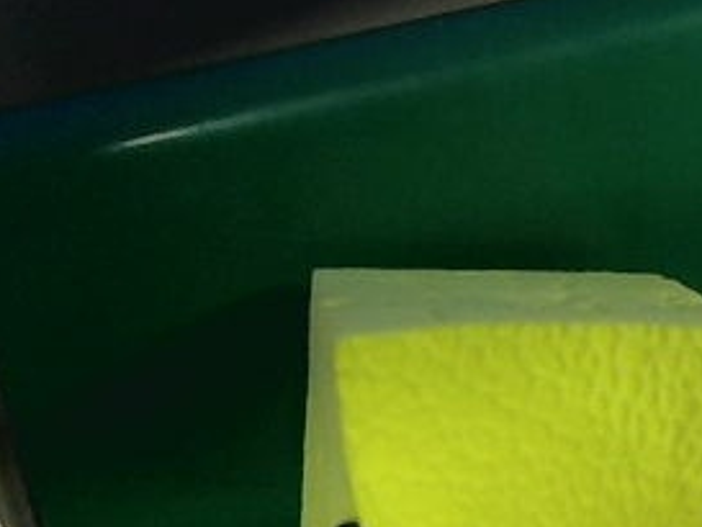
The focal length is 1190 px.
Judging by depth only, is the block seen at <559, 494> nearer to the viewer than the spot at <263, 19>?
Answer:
yep
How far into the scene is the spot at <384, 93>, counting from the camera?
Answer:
approximately 20.2cm
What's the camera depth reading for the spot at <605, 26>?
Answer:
approximately 20.2cm
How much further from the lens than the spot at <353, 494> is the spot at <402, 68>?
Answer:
approximately 5.9cm
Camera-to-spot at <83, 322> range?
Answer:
approximately 20.6cm
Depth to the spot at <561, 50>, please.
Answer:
approximately 20.2cm
